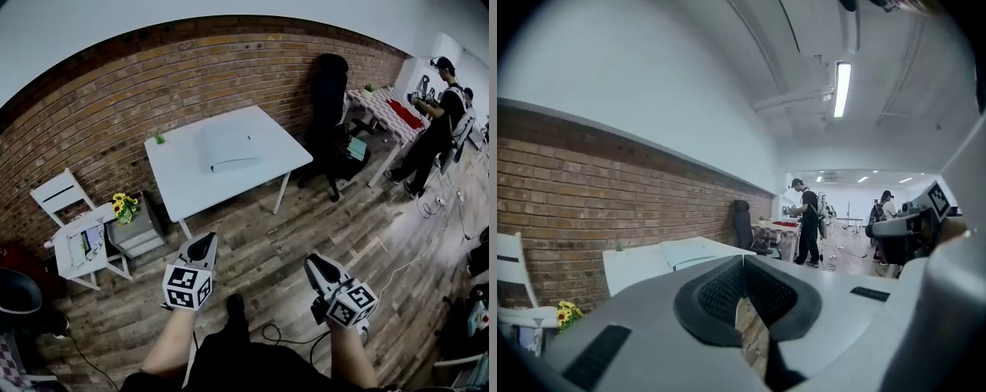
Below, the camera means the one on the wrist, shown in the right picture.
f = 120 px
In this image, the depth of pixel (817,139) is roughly 108.0 inches.
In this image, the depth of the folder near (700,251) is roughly 24.2 inches.
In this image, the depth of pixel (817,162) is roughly 107.0 inches.
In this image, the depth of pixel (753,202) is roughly 85.5 inches.
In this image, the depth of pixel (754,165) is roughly 73.4 inches.
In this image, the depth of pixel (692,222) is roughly 40.9 inches.
